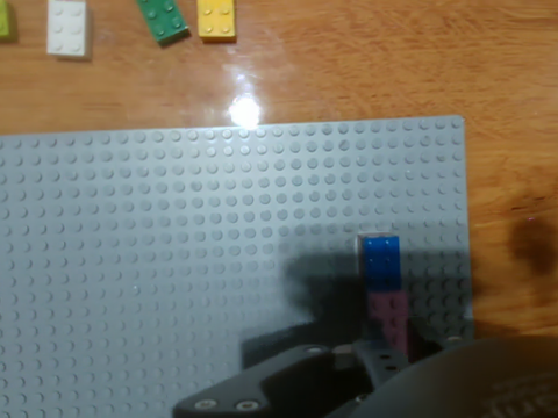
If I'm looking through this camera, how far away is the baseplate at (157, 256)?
25.3 centimeters
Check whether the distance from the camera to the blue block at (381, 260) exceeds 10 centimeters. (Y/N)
Y
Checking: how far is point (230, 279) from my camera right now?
25.5 centimeters
